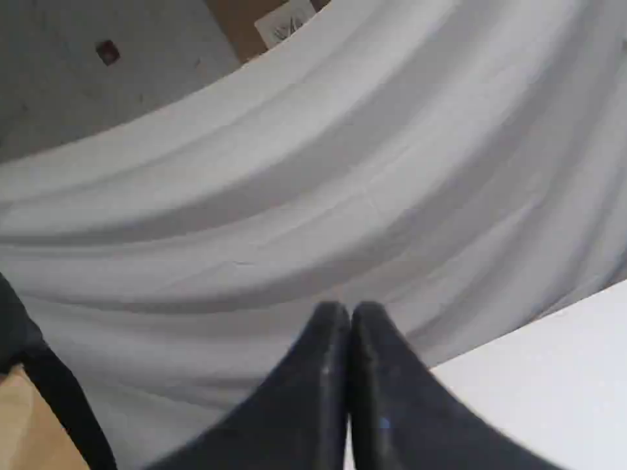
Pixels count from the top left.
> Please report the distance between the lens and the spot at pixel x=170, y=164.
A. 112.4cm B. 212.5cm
A. 112.4cm
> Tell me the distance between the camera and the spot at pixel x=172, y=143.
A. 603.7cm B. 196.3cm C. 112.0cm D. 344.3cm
C. 112.0cm
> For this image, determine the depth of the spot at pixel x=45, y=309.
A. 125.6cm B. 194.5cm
A. 125.6cm
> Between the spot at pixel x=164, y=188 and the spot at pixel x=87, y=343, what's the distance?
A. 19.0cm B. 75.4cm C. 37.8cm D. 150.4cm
C. 37.8cm
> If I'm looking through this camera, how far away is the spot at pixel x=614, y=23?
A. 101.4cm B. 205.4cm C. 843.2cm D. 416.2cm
A. 101.4cm
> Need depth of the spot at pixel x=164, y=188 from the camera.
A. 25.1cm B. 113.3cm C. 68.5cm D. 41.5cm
B. 113.3cm
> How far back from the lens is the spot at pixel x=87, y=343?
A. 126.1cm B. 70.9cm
A. 126.1cm
